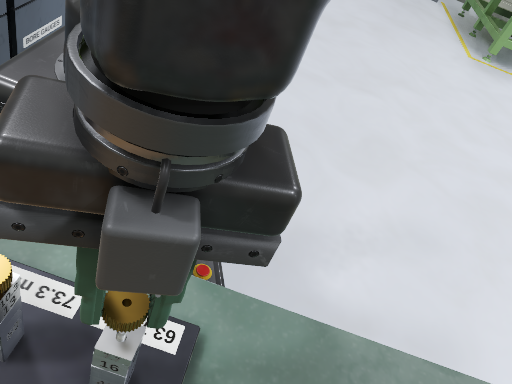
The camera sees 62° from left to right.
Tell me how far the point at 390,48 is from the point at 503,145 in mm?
1217

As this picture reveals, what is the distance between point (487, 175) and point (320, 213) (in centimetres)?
126.8

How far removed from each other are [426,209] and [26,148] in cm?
205.1

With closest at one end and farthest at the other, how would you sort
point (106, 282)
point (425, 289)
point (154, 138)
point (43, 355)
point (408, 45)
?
point (154, 138) → point (106, 282) → point (43, 355) → point (425, 289) → point (408, 45)

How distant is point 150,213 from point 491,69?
14.898ft

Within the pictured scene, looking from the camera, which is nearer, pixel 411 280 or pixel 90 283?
pixel 90 283

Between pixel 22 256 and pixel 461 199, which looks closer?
pixel 22 256

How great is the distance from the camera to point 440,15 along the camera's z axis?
4.839m

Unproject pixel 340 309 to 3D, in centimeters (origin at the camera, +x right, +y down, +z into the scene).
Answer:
(28.0, 38.9, 141.9)

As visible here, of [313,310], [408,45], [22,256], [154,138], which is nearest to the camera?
[154,138]

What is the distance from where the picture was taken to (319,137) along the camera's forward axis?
215.2 cm

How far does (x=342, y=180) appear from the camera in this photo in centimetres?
194.9

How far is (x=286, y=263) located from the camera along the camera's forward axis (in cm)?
148.9

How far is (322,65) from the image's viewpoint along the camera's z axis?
2.805m

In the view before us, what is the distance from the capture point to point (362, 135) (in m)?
2.305

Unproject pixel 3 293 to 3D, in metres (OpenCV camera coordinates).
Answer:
(-0.152, 0.061, 0.258)

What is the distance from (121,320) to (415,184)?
207.5 cm

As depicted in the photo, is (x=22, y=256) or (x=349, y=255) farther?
(x=349, y=255)

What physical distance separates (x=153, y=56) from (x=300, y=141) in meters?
1.991

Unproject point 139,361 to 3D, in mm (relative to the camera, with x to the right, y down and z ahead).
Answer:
(-89, 129, 327)

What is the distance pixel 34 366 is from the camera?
0.991 ft

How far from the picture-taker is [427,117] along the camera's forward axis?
273.6 cm

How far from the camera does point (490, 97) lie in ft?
11.109
